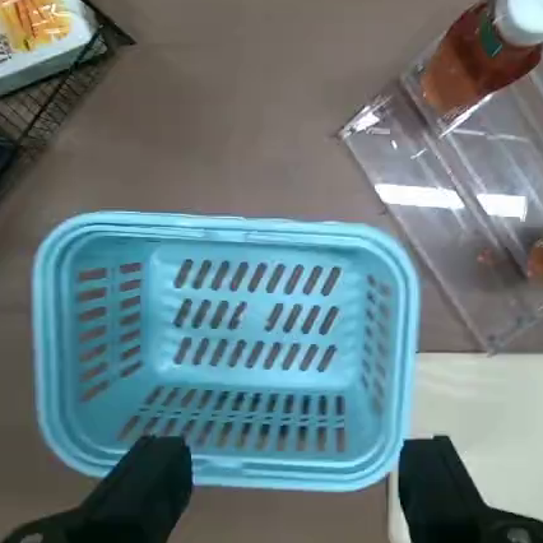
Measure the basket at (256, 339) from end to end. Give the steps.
True size ≈ 31.9 cm
Opposite edges: (35, 341), (413, 361)
Size in the image = √((413 - 35)² + (361 - 341)²) = 379 px
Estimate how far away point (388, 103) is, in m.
0.554
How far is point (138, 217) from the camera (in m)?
0.401
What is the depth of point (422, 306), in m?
0.589
